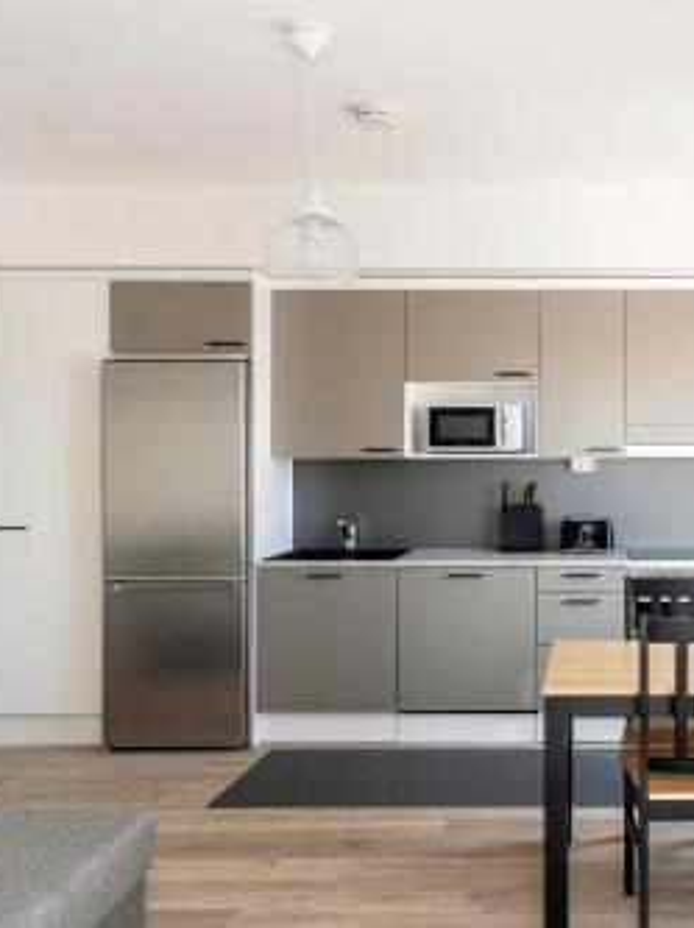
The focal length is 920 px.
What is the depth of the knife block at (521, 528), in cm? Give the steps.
Endpoints: (521, 504), (521, 552)
Real size ≈ 26.3 cm
Size in the image = 552 − 504 = 48 px
Distance from the camera = focal length × real size / size in the image = 920 × 26.3 / 48 = 504.1 cm
